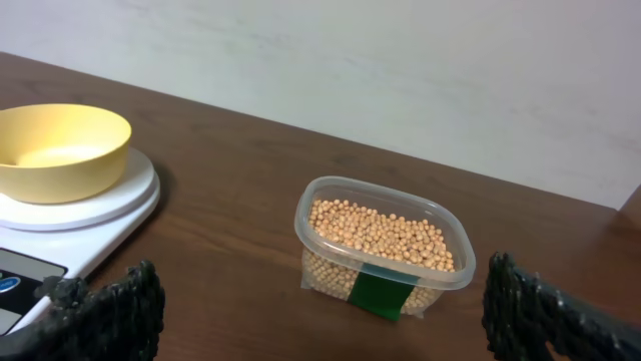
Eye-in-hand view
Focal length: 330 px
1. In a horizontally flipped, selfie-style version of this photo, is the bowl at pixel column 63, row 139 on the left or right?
right
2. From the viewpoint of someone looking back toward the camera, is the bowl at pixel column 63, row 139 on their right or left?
right
